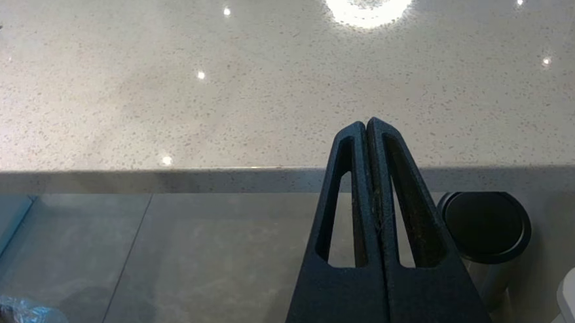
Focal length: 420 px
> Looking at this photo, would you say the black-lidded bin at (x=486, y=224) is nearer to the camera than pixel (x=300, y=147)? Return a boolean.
false
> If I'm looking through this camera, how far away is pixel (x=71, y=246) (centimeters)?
Estimated at 136.6 cm.
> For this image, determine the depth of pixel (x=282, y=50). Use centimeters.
Roughly 47.8 cm from the viewpoint.
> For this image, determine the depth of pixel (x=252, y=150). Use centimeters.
I'd estimate 38.5 cm.
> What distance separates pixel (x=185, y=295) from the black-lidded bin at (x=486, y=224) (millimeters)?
Close to 815 mm.
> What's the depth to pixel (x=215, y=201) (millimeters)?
I'd estimate 1379 mm.
